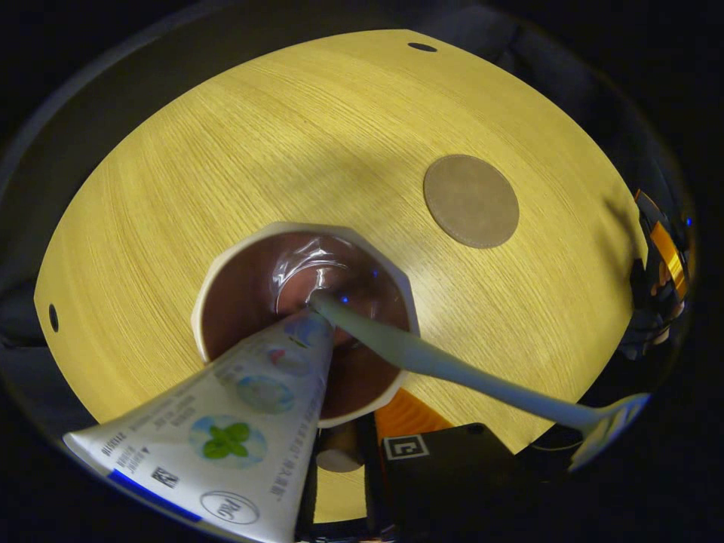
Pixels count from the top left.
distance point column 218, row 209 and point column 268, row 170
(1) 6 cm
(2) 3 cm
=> 1
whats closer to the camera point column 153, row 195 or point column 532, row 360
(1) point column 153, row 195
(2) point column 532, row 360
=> 1
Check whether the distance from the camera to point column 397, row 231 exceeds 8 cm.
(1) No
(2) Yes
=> 2
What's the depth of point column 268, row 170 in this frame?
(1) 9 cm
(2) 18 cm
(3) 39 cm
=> 2
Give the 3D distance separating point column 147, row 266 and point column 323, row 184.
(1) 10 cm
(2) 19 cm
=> 2
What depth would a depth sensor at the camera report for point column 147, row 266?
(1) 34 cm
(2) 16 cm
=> 2
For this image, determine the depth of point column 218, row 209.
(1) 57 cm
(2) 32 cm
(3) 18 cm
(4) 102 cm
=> 3
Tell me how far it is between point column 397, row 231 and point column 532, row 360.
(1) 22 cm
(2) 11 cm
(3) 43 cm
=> 1
